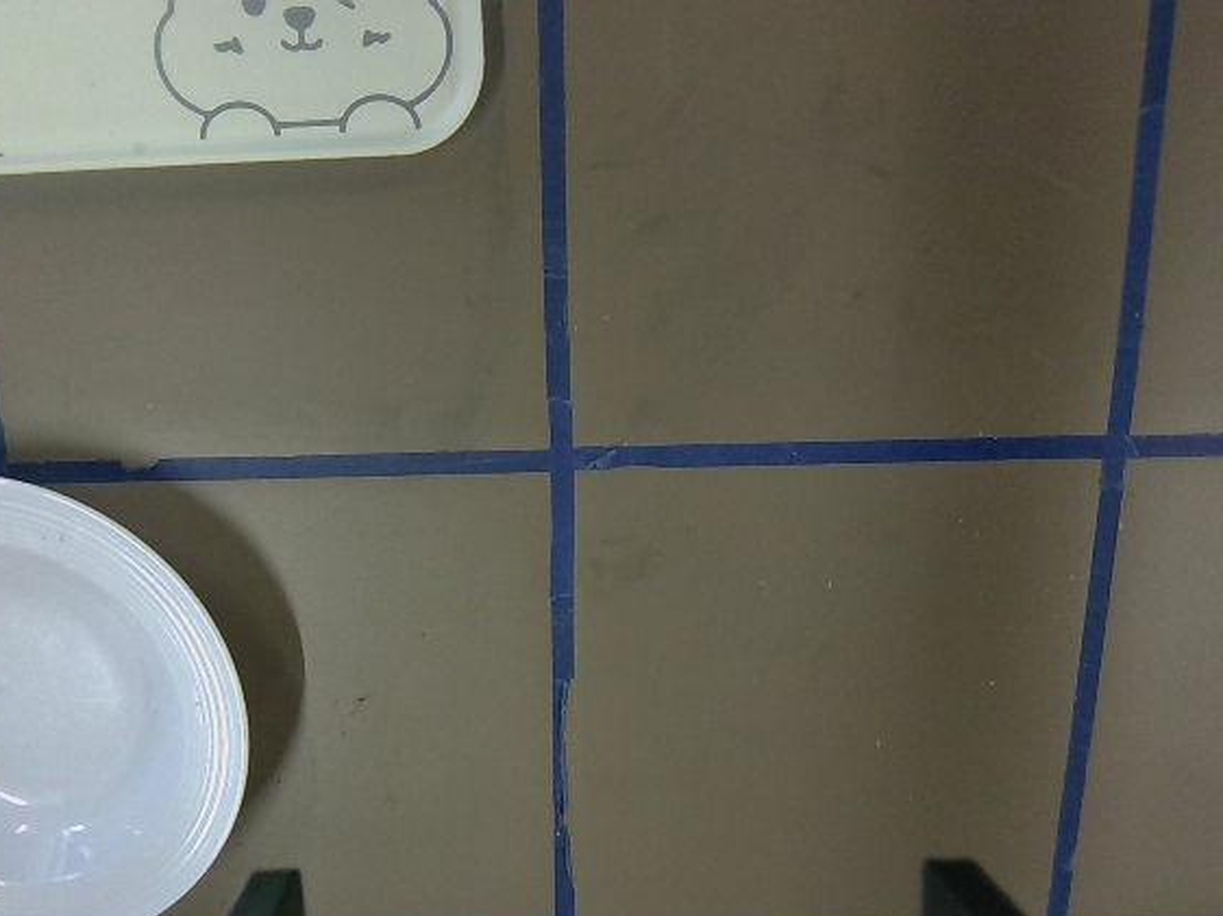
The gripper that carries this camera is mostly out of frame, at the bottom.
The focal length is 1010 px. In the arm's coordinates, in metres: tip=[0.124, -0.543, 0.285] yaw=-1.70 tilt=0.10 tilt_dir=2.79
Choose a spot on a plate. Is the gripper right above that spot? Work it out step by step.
Plate: at (40, 712)
Going straight down, the gripper lands at: (574, 533)
Gap right in the image ≈ -0.243 m
Gap up in the image ≈ -0.080 m
Image right, in the arm's axes = (cos(yaw), sin(yaw)) = (cos(-1.70), sin(-1.70)) = (-0.129, -0.992)
Image up, in the arm's axes = (-sin(yaw), cos(yaw)) = (0.992, -0.129)
Move = gap right · image right + gap up · image up = -0.243 · (-0.129, -0.992) + (-0.080) · (0.992, -0.129) = (-0.048, 0.251) m
Target = tip + move = (0.124, -0.543) + (-0.048, 0.251) = (0.076, -0.292) m
Length of the move = √((-0.048)² + 0.251²) = 0.256 m
Lined up (within 0.02 m)? 0.256 ≥ 0.02, so no
